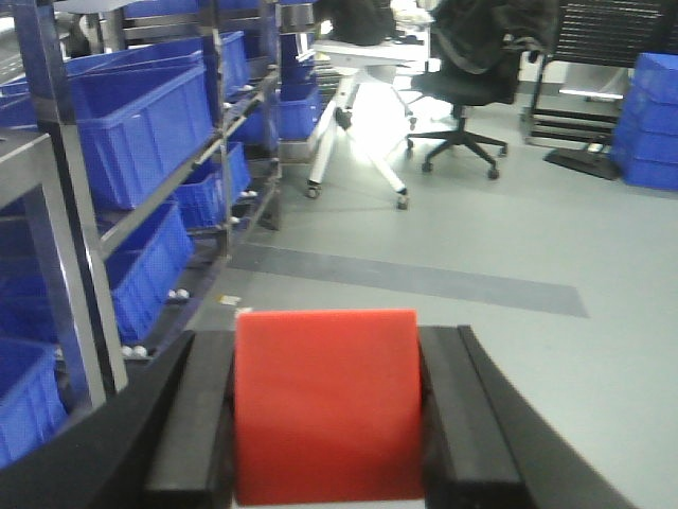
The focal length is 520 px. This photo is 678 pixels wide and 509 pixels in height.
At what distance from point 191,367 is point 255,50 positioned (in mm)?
2183

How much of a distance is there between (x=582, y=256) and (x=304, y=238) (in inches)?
46.98

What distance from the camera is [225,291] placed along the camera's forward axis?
1.914 metres

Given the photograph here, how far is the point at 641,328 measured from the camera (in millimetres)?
1848

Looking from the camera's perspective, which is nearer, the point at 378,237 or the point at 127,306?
the point at 127,306

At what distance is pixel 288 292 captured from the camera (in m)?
1.928

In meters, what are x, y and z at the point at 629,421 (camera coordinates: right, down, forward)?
(0.851, 0.533, 1.479)

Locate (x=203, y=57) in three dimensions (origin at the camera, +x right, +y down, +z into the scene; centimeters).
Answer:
(-30.9, -43.8, 132.2)

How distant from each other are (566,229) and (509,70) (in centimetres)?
95.8

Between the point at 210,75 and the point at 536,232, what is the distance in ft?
5.641

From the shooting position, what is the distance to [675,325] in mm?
1871

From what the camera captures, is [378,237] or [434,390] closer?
[434,390]

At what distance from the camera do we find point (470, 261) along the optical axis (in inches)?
85.74

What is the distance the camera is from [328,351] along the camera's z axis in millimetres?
93

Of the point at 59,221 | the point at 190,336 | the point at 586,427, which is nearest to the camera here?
the point at 190,336

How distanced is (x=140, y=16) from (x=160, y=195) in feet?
4.527

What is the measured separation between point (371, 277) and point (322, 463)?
6.421 feet

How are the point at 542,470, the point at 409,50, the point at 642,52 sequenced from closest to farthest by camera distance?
the point at 542,470 < the point at 409,50 < the point at 642,52

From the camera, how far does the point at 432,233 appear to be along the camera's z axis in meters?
2.369

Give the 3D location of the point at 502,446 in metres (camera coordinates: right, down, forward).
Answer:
(0.025, 0.030, 0.074)

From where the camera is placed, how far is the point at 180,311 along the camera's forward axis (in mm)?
1391

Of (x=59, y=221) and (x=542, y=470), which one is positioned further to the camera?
(x=59, y=221)

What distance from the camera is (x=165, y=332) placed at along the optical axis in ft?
4.293
